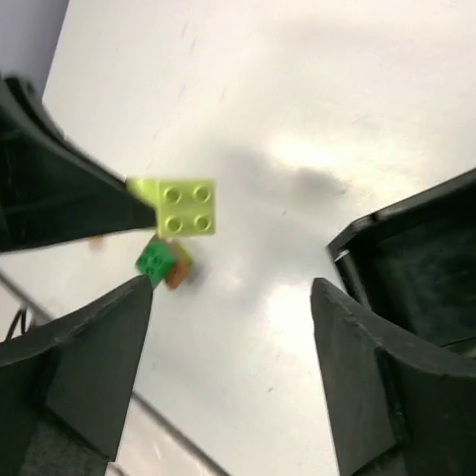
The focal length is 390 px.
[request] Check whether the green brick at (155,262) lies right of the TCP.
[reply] no
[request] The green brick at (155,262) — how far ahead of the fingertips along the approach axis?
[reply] 0.166 m along the approach axis.
